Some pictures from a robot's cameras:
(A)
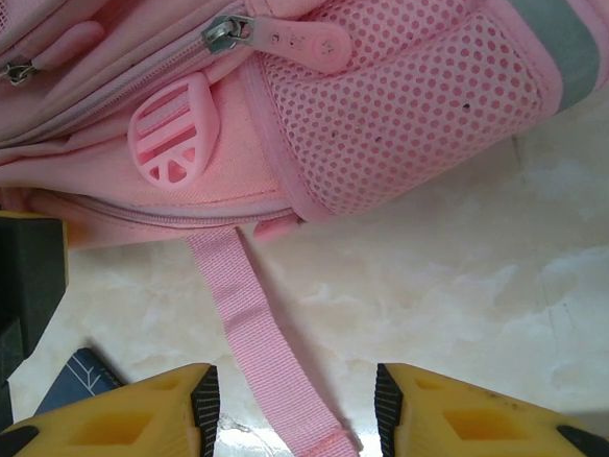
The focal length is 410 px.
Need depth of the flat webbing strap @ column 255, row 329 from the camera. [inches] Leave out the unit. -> 6.9
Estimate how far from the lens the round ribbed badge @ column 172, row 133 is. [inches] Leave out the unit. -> 5.2
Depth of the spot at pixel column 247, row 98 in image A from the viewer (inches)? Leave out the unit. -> 5.1
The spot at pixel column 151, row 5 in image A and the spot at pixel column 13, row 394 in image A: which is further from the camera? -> spot at pixel column 13, row 394 in image A
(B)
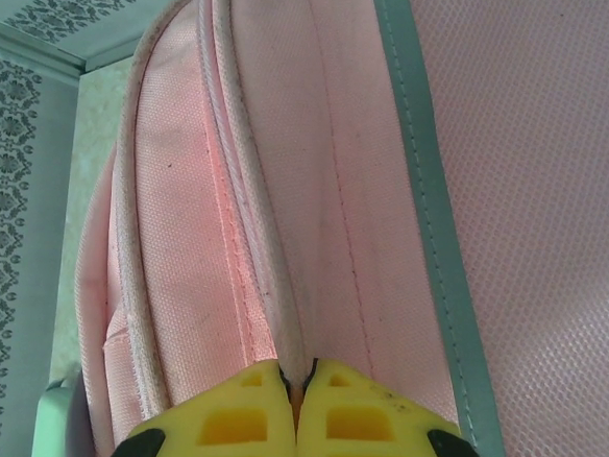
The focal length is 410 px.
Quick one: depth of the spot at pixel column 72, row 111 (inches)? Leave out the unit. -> 27.8
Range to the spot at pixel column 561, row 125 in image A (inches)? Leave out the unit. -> 5.5
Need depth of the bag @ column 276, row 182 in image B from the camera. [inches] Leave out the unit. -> 3.9
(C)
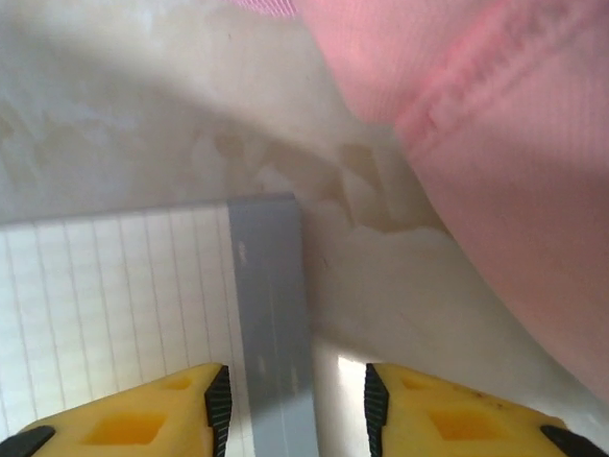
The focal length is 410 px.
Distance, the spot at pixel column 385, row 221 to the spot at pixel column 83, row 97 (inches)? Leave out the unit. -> 4.1
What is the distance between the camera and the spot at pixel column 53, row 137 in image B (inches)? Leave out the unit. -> 26.8
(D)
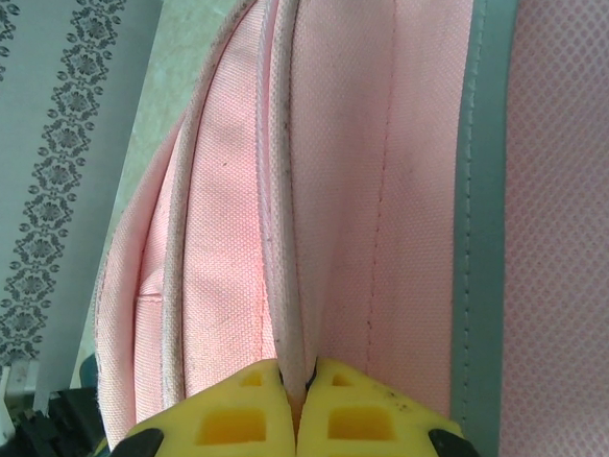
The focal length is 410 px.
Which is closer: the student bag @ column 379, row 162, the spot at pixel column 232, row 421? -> spot at pixel column 232, row 421
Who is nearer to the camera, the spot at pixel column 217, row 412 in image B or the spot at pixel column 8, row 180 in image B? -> spot at pixel column 217, row 412 in image B
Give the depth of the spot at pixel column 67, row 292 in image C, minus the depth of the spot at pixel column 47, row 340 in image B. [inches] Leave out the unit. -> -22.2
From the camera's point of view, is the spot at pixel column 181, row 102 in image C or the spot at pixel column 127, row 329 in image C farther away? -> spot at pixel column 181, row 102 in image C
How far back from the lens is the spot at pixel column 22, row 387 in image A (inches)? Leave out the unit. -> 9.1
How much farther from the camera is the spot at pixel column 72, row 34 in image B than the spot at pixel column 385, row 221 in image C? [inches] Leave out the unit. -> 19.7
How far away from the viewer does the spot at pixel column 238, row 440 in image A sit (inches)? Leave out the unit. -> 7.2
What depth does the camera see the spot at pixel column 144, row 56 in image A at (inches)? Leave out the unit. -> 5.1
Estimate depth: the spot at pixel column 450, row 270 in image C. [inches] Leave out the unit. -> 3.9
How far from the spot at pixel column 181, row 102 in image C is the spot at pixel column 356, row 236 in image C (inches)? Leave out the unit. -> 2.5
